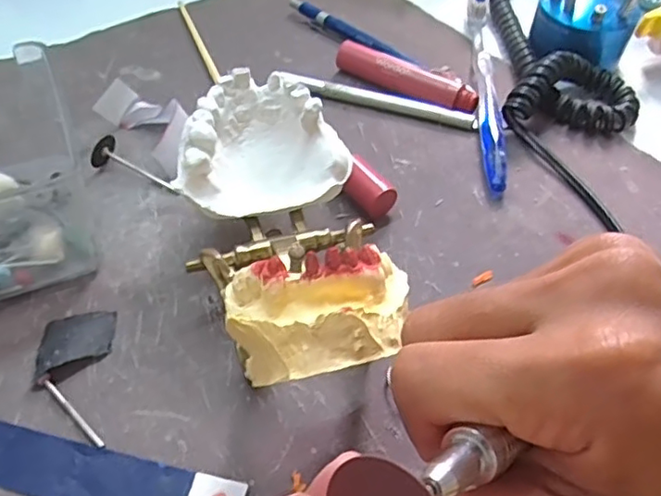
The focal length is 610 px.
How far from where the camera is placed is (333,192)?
25.2 centimetres

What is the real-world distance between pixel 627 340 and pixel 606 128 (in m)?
0.252

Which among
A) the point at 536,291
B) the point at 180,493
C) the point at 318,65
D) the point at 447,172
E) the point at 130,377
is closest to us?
the point at 536,291

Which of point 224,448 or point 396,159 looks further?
point 396,159

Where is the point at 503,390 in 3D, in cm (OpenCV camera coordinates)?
(3.7, 3.1, 13.0)

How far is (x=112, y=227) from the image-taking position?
11.20 inches

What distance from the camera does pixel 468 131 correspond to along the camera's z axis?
0.337m

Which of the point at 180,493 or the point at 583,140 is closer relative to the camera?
the point at 180,493

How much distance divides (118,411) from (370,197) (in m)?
0.142

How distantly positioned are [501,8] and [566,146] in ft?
0.428

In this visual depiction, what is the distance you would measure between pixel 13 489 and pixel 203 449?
0.064 metres

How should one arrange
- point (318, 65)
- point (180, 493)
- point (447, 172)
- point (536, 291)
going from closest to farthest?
point (536, 291) < point (180, 493) < point (447, 172) < point (318, 65)

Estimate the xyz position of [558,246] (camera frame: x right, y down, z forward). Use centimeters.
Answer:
(10.7, -0.1, 28.6)

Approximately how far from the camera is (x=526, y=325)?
0.144m

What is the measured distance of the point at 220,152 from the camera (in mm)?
259

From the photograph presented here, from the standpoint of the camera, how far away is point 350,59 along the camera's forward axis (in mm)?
361

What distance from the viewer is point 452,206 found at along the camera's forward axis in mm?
300

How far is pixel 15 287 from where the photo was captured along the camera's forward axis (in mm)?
253

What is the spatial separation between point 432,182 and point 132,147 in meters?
0.157

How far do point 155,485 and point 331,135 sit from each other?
6.03 inches

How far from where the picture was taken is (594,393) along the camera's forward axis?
122 mm

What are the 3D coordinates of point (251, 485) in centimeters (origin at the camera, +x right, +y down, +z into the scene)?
(-2.7, 8.2, 21.1)

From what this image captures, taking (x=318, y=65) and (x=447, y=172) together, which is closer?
(x=447, y=172)
